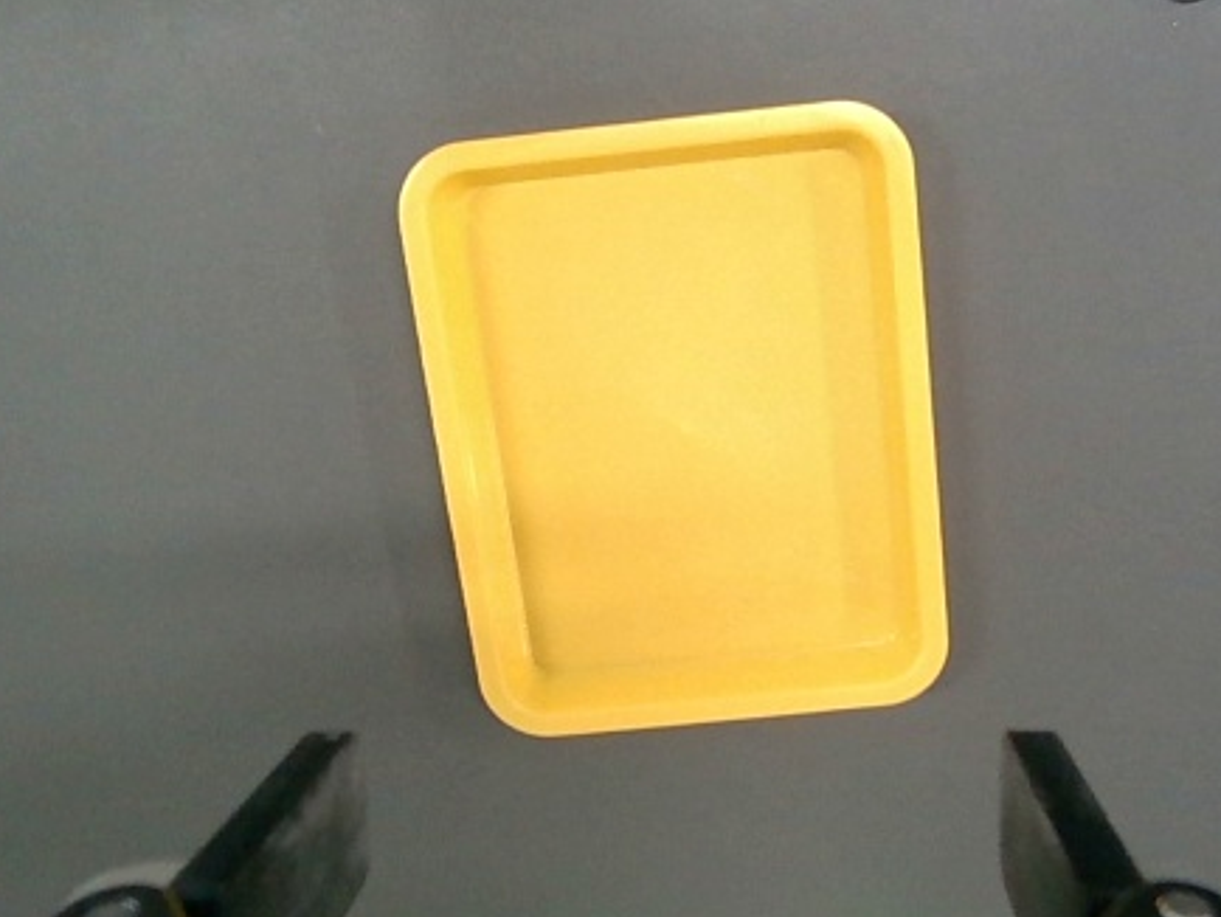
Need depth of the yellow tray at <673, 310> from the camera. Give it in cm.
Answer: 59.5
Is the yellow tray at <673, 310> small enough across to fit a 20 cm opening? True or false?
Answer: false
